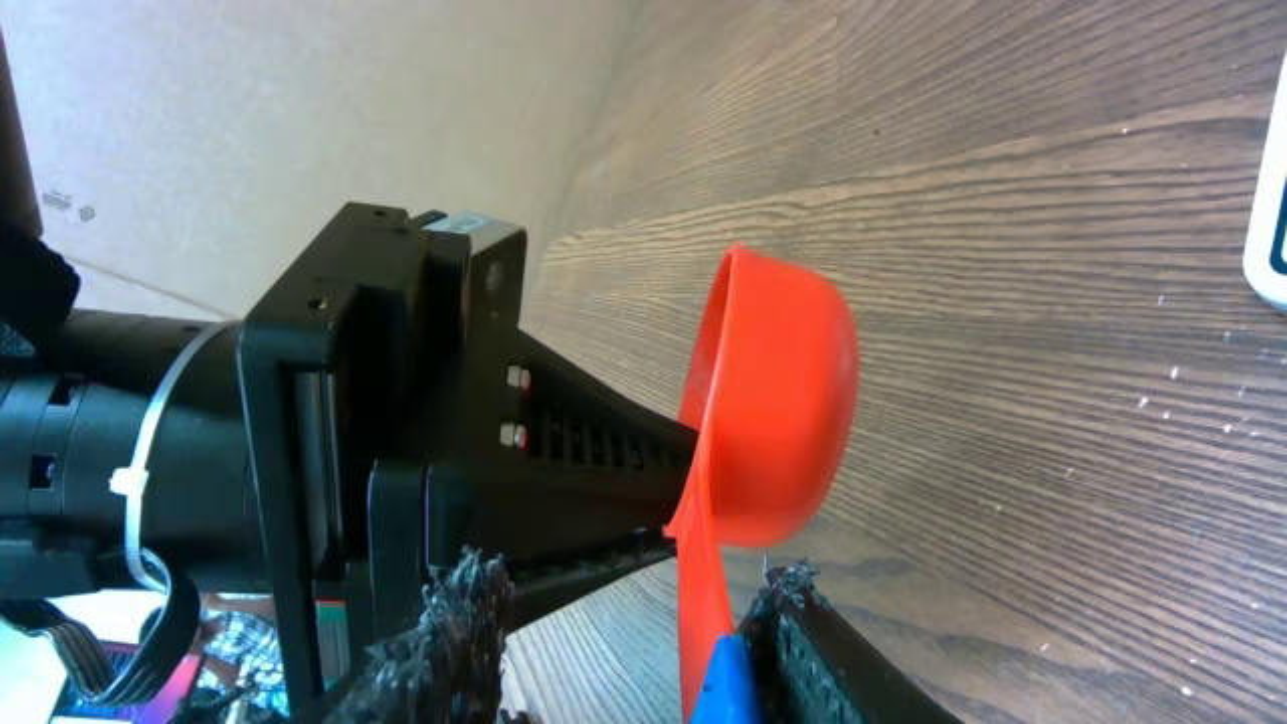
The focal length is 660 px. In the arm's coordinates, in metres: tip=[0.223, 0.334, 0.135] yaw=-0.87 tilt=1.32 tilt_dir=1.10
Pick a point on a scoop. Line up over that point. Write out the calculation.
Scoop: at (771, 389)
Where the gripper would land: (1140, 711)
Gap right in the image ≈ 0.006 m, ignoring height (the point only appears left of the landing spot because of the viewpoint)
Gap up in the image ≈ 0.045 m
Image right, in the arm's axes = (cos(yaw), sin(yaw)) = (cos(-0.87), sin(-0.87)) = (0.645, -0.764)
Image up, in the arm's axes = (-sin(yaw), cos(yaw)) = (0.764, 0.645)
Move = gap right · image right + gap up · image up = 0.006 · (0.645, -0.764) + 0.045 · (0.764, 0.645) = (0.038, 0.024) m
Goal = tip + move = (0.223, 0.334) + (0.038, 0.024) = (0.261, 0.358) m
Distance to move = √(0.038² + 0.024²) = 0.045 m
Lined up before moving (within 0.02 m)? 0.045 ≥ 0.02, so no
